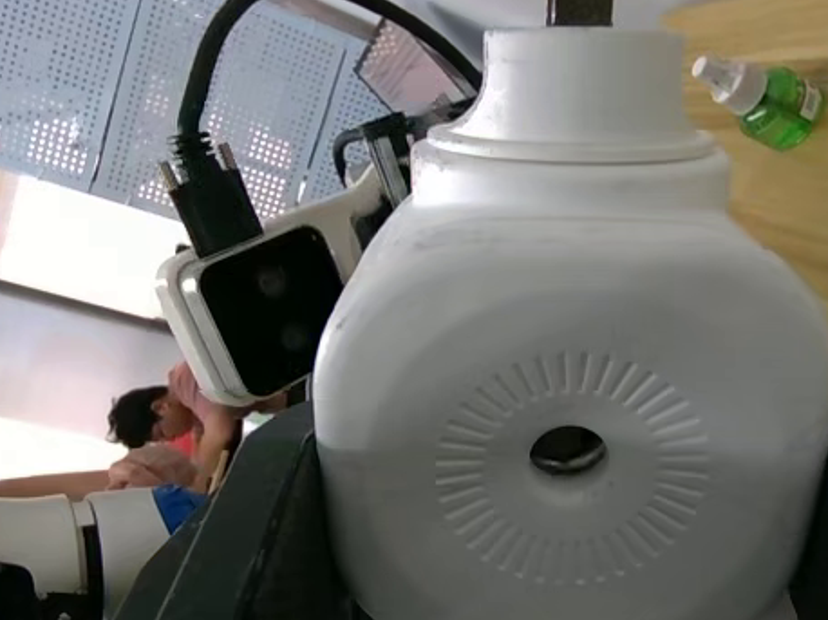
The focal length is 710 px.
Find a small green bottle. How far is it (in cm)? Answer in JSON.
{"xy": [776, 105], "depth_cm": 41.2}
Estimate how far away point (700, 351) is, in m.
0.070
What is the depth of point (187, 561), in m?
0.063
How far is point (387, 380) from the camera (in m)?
0.071
